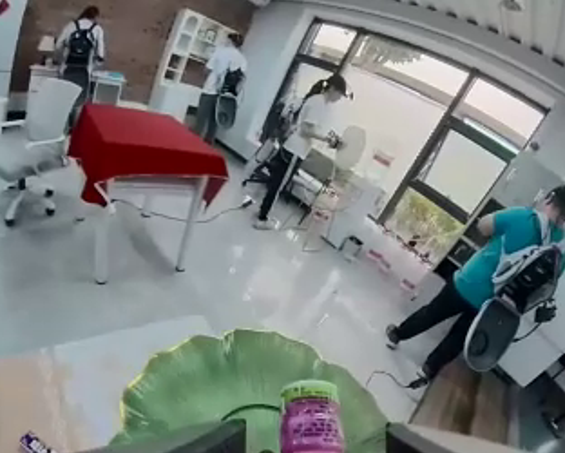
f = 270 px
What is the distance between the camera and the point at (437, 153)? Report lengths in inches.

117.3 in

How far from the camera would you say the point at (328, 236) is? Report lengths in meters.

3.209 m

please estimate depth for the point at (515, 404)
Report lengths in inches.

56.4 in

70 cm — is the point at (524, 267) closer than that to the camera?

no

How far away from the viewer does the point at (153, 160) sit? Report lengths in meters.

1.244 m

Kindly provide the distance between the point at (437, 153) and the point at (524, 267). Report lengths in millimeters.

2137 mm

